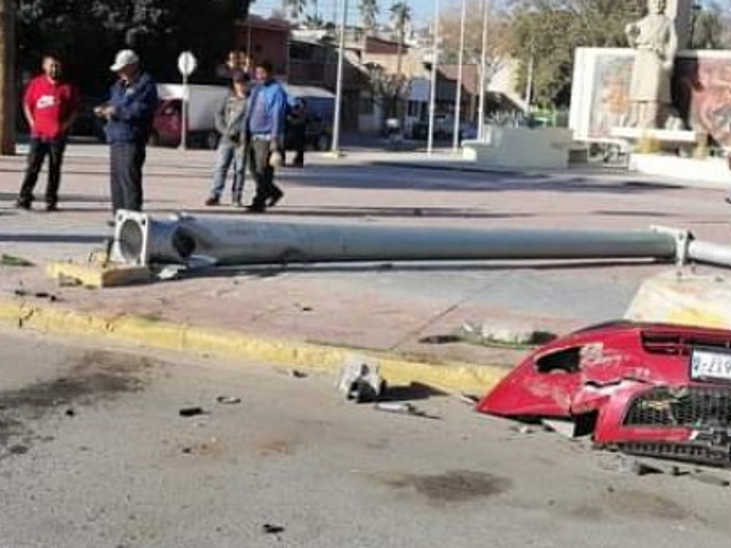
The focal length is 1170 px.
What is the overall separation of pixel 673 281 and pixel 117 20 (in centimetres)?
4125

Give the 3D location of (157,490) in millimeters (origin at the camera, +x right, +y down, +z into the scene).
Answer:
(-835, 868, 4632)

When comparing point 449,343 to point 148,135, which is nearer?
point 449,343

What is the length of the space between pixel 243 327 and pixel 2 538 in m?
3.40

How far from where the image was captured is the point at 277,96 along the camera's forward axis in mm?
13343

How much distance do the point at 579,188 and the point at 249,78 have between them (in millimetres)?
12694

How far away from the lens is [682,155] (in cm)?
3900

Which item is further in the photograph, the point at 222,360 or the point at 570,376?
the point at 222,360

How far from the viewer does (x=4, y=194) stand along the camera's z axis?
50.4 ft

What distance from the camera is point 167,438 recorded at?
5359 mm

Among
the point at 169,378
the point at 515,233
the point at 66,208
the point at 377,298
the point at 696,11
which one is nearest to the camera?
the point at 169,378

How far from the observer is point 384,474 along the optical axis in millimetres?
5005

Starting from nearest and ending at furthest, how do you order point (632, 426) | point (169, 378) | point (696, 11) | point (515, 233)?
1. point (632, 426)
2. point (169, 378)
3. point (515, 233)
4. point (696, 11)

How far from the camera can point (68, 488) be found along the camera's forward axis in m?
4.58

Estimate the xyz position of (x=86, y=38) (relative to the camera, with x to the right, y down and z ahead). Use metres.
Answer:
(-10.85, -9.16, 45.25)

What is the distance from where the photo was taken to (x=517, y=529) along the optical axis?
4.45 m

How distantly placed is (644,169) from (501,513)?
33884 millimetres

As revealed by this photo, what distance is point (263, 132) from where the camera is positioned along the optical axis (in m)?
13.5

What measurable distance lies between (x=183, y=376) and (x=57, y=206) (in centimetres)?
763

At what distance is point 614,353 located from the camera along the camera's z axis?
18.6 feet

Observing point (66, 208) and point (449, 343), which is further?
point (66, 208)

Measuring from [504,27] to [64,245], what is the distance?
180ft

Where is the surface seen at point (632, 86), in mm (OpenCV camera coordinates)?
(9238, -6509, 41410)
